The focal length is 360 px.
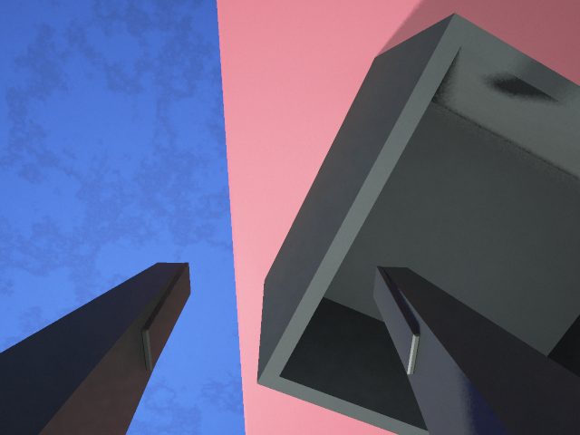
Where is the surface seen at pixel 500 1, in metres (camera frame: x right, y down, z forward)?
(0.110, -0.113, 0.186)

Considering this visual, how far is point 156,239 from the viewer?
3.362ft

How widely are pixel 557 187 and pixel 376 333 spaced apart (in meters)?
0.139

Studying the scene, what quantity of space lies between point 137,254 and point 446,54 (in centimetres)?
105.9

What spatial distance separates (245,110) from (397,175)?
3.71 inches

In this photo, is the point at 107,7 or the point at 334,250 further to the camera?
the point at 107,7

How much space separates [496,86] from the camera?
128 millimetres

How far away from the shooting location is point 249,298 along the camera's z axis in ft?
0.754

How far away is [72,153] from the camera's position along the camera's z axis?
0.949m

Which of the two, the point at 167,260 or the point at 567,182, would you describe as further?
the point at 167,260

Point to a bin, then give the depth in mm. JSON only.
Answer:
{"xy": [430, 217], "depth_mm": 215}

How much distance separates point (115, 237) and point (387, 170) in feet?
3.435

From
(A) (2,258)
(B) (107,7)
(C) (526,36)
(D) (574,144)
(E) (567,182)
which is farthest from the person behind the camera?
(A) (2,258)

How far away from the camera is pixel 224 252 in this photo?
104.3 cm

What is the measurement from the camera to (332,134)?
7.97 inches

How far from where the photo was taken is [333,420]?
26.0 centimetres

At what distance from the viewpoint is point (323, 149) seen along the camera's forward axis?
0.671 ft

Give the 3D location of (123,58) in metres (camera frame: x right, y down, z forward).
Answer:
(-0.414, -0.396, 0.888)
